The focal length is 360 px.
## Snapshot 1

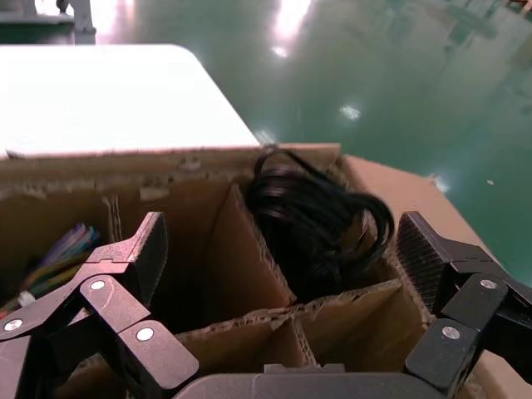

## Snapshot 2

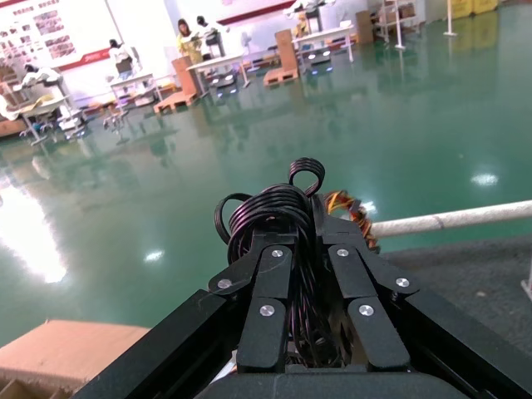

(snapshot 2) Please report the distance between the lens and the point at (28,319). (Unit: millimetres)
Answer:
2147 millimeters.
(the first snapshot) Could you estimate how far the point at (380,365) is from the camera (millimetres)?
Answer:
230 millimeters.
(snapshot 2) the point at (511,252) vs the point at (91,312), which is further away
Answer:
The point at (91,312).
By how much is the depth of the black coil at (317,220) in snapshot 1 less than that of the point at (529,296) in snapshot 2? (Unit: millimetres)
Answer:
321 millimeters.
